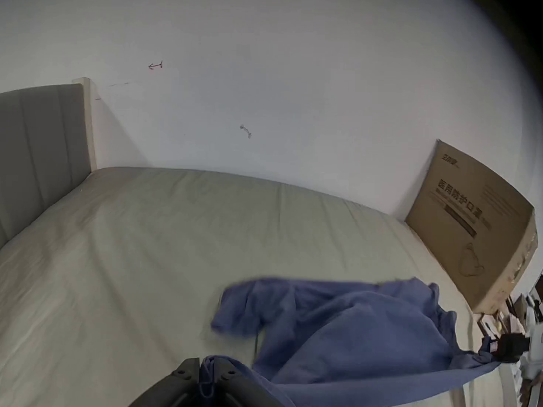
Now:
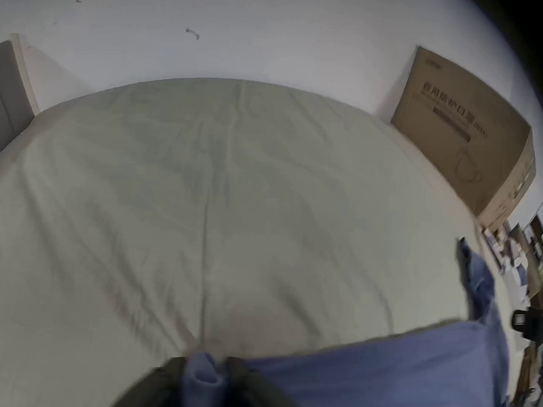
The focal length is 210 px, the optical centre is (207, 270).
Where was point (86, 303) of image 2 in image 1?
hidden
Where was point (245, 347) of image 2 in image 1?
out of view
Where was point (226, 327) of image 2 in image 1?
out of view
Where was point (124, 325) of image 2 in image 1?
out of view
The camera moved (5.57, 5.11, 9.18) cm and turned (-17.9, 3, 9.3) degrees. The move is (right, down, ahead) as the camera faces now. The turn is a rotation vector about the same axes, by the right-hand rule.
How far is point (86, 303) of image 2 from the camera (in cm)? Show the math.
Match in image 1: hidden, so can't triangulate
Estimated depth ~ 12.9 cm
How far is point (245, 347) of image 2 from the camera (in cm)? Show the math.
Match in image 1: out of view, so can't triangulate
Estimated depth ~ 12.1 cm
